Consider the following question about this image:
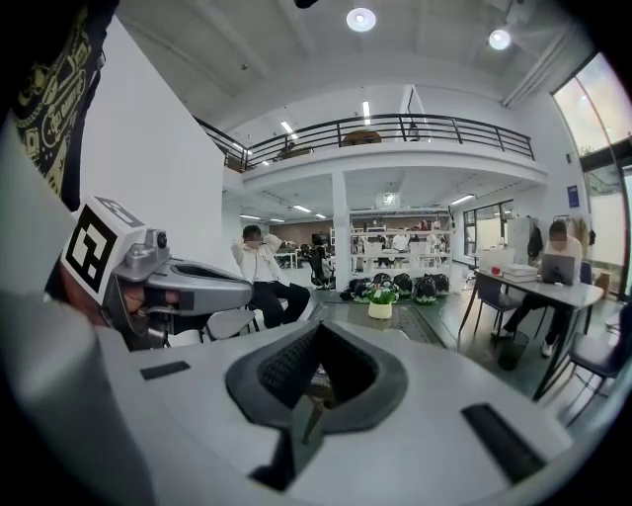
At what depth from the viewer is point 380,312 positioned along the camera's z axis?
0.708 metres

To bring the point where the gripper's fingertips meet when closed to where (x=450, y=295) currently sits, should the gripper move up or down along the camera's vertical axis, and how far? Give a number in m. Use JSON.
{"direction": "down", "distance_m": 0.789}

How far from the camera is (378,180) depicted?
3.597 m

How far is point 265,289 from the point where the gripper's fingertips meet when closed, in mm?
1461

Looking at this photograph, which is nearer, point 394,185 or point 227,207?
point 394,185

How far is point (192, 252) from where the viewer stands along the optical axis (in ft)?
3.374

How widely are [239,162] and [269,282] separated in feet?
12.252

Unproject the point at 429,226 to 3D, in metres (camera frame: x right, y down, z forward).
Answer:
(1.980, -0.411, 2.379)

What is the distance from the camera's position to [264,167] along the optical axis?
9.986 feet

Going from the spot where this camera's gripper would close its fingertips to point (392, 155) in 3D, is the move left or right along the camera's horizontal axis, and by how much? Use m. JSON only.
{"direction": "right", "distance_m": 1.309}

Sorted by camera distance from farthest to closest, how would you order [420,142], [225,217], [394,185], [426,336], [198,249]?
1. [225,217]
2. [394,185]
3. [420,142]
4. [198,249]
5. [426,336]

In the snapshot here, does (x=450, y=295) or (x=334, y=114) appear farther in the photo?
(x=334, y=114)

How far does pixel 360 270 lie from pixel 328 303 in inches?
96.84

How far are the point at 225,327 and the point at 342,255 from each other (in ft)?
7.188

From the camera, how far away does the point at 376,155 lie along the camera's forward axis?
239.9 cm

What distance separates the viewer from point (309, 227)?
7.121 m

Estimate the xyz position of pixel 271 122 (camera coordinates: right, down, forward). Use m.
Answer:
(-1.948, -4.937, 4.588)

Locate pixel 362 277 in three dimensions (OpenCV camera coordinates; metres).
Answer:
(0.819, 0.552, 2.845)

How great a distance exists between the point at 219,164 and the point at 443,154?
137.76 inches

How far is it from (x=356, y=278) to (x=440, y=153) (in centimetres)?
288.4

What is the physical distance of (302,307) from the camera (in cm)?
151.7

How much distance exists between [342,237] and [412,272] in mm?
1518

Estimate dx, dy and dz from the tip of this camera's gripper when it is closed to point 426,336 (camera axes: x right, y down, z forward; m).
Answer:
(0.463, 0.327, 0.408)

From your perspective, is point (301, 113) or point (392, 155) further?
point (301, 113)

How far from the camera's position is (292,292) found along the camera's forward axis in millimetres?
1498

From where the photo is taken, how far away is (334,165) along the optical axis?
2651 mm

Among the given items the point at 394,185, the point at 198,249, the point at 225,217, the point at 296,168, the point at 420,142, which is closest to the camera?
the point at 198,249
